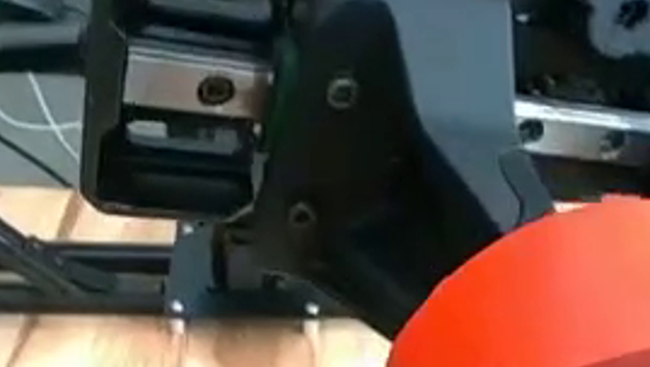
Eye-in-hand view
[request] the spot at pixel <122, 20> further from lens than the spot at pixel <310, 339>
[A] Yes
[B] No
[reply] B
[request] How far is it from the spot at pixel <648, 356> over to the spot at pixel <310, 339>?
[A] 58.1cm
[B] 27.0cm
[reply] A
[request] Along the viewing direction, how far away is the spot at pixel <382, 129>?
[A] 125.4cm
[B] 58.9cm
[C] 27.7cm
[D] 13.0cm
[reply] D
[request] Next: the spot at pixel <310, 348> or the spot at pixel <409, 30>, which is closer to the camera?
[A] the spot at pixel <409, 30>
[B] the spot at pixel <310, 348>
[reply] A
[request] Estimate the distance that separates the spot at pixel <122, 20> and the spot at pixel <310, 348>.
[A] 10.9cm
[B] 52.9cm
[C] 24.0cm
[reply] B
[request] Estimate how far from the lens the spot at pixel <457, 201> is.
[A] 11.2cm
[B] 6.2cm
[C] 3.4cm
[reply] A
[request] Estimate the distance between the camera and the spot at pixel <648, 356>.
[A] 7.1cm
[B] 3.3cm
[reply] A
